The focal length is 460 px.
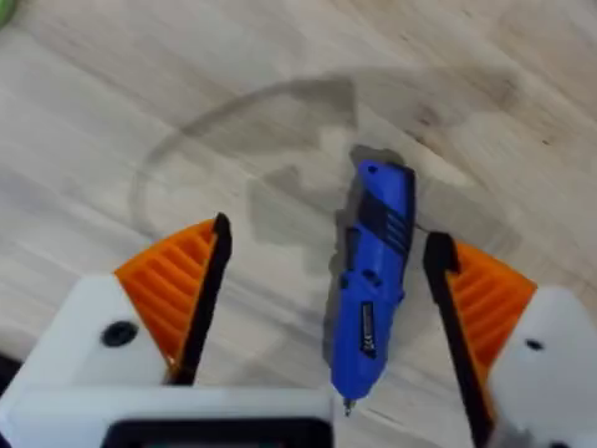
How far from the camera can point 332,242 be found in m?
0.379

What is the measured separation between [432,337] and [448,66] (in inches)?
9.20

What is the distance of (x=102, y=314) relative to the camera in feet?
0.517

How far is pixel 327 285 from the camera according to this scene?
1.278 ft

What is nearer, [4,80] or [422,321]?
[4,80]

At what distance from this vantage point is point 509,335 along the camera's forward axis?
0.151m

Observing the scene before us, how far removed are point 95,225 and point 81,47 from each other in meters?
0.133

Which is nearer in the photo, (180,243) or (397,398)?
(180,243)

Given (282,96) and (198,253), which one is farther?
(282,96)

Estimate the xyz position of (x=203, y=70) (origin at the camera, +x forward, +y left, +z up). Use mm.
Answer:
(337, 69, 113)

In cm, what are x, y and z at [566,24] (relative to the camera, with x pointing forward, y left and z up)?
(33.2, -20.3, 15.2)

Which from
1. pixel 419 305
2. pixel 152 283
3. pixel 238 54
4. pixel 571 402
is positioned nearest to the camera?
pixel 571 402

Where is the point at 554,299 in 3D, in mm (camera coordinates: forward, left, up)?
(163, -94, -28)

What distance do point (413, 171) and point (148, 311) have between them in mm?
229

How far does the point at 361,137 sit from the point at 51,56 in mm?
231

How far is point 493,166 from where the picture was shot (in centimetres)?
36.3

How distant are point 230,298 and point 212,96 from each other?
0.165 meters

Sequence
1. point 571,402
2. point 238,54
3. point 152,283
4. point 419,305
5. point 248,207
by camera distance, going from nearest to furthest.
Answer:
1. point 571,402
2. point 152,283
3. point 238,54
4. point 248,207
5. point 419,305

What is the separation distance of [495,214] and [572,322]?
23.4 centimetres

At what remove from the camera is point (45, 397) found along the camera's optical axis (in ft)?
0.410

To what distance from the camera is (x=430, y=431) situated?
0.437 metres

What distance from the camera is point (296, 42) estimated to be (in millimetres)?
332

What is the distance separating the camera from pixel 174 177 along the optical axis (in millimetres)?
359
